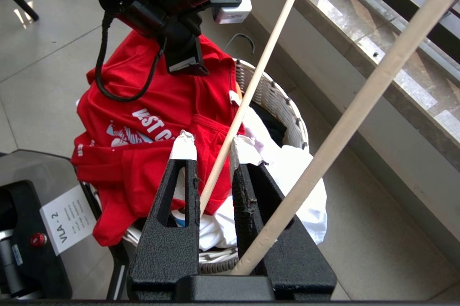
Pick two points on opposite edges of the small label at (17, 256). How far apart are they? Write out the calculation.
Physical span ≈ 4.2 cm
Edge pixels: (13, 244), (20, 265)
Apparent span = √((20 - 13)² + (265 - 244)²) = 22 px
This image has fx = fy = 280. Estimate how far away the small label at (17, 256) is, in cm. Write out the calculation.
Distance from the camera = focal length · physical span / apparent span = 280 · 4.2 / 22 = 53.5 cm
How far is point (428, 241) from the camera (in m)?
0.655
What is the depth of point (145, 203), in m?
0.399
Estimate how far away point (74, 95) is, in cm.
95.0
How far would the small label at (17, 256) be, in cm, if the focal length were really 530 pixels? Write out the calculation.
Distance from the camera = focal length · physical span / apparent span = 530 · 4.2 / 22 = 101.2 cm
